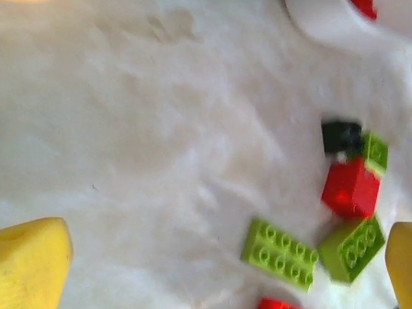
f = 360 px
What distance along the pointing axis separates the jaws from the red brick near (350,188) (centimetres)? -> 17.1 cm from the fingertips.
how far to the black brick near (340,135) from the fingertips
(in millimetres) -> Distance is 250 mm.
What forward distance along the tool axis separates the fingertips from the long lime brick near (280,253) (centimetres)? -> Around 12.0 cm to go.
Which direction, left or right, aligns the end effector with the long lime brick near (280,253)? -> The answer is right.
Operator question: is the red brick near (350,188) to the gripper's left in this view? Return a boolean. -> False
